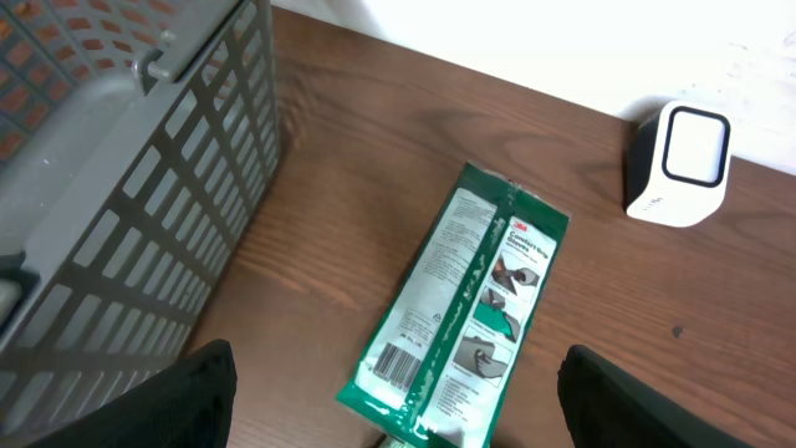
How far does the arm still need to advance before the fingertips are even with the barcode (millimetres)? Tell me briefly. 198 millimetres in the pointing direction.
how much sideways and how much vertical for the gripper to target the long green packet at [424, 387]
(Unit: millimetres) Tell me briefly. The move is 22 millimetres right and 216 millimetres down.
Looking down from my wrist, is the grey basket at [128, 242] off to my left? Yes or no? Yes
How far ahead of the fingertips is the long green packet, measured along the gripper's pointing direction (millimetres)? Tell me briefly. 188 millimetres or so.
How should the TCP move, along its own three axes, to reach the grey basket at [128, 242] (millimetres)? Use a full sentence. Move the gripper 134 millimetres left, 23 millimetres down and 103 millimetres forward.
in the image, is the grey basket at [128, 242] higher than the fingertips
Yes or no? Yes.
